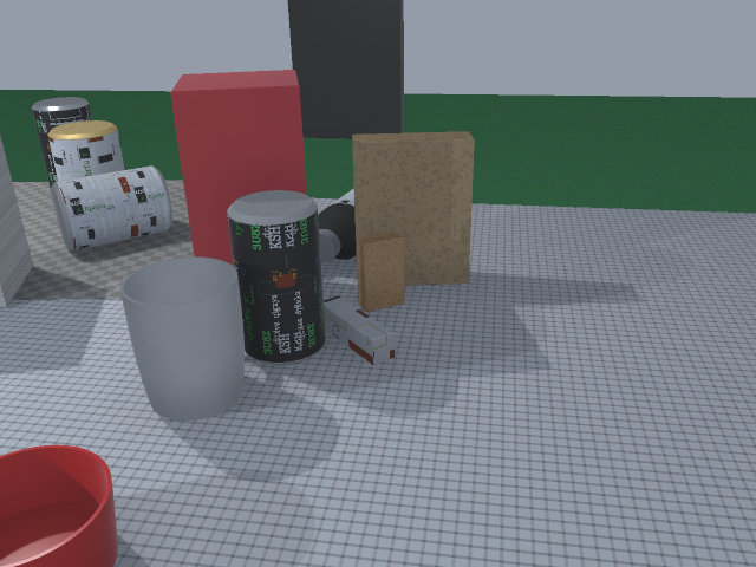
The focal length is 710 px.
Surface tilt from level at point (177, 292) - 89°
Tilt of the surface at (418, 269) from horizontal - 90°
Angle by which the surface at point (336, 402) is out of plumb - 90°
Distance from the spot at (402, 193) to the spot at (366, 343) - 0.16 metres
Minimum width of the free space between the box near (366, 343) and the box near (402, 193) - 0.06 metres
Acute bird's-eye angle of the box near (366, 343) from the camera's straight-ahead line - 35°
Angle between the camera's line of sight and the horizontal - 26°
